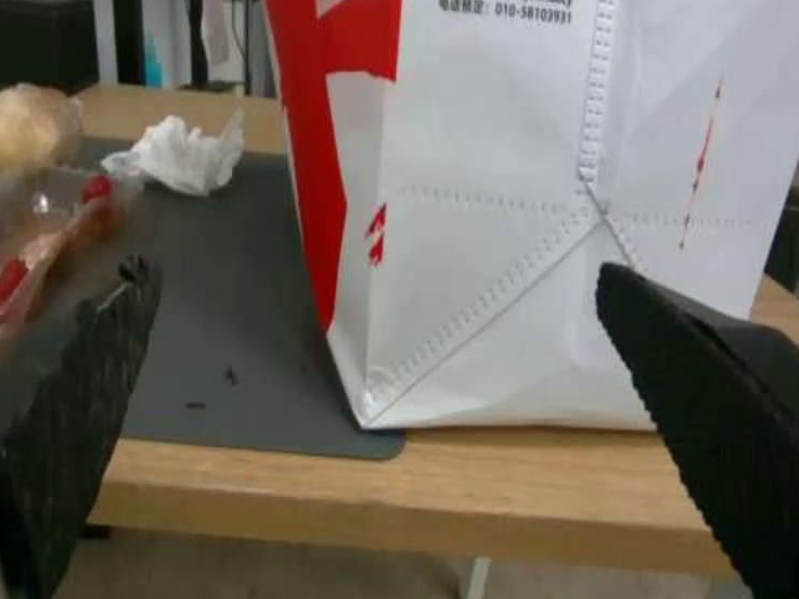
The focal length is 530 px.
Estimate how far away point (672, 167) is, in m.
0.24
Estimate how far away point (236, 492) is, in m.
0.25
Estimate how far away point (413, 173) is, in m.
0.25
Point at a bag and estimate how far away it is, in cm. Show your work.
Pixel: (564, 151)
Opposite edges: (290, 160), (798, 160)
Span in pixels = 798 − 290 = 508 px
True span ≈ 25.3 cm
Depth = focal length × true span ÷ span in pixels = 530 × 25.3 ÷ 508 = 26.4 cm
